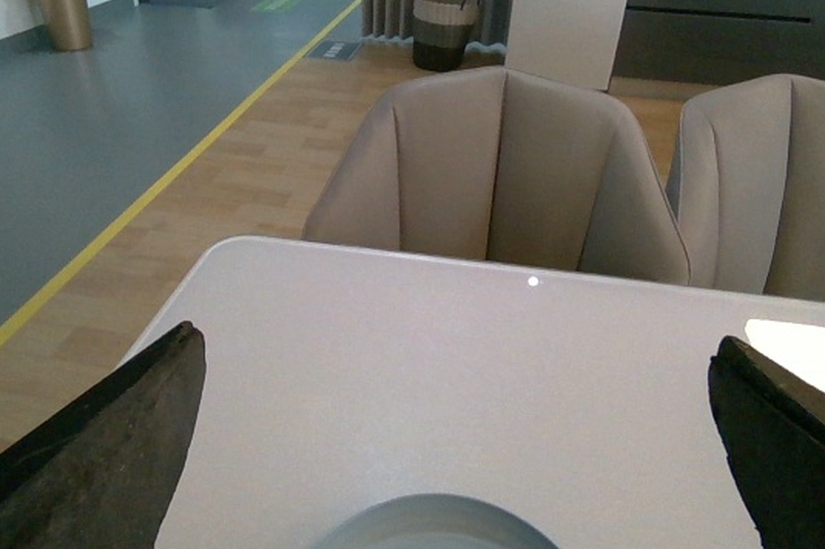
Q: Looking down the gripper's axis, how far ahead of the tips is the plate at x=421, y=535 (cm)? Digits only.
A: 18.5
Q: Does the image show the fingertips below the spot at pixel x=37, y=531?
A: no
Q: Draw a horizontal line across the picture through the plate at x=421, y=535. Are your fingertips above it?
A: yes
